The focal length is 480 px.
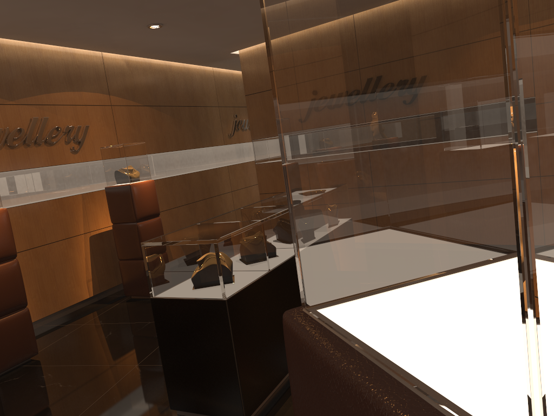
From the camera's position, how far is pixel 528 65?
271 mm

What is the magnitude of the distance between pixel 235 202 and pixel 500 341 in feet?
30.6

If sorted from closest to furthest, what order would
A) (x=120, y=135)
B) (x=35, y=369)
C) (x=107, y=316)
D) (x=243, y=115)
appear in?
1. (x=35, y=369)
2. (x=107, y=316)
3. (x=120, y=135)
4. (x=243, y=115)

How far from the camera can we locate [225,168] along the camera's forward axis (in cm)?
936

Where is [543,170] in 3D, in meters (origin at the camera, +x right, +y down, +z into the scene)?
(0.16, -0.02, 0.28)

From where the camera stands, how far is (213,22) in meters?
5.91

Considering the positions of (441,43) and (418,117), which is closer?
(441,43)

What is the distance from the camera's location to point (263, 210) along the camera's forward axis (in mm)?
3828

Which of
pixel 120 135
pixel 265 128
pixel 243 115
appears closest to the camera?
pixel 120 135

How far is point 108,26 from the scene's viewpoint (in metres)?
5.47

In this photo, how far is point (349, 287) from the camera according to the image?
0.52m

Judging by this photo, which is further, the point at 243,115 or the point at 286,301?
the point at 243,115

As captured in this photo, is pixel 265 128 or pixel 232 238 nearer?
pixel 232 238

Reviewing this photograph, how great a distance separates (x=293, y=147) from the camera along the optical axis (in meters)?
0.60

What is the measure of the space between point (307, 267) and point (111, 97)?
22.5 ft

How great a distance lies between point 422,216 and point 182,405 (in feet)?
10.6

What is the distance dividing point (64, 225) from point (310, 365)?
606 cm

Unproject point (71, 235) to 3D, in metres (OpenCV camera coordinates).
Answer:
(-2.61, 0.35, 6.10)

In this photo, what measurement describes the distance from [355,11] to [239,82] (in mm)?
9967

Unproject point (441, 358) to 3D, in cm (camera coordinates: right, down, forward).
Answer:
(13, 12, 38)

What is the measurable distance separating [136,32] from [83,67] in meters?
1.09

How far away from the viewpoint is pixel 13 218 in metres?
5.42

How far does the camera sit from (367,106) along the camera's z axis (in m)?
0.42
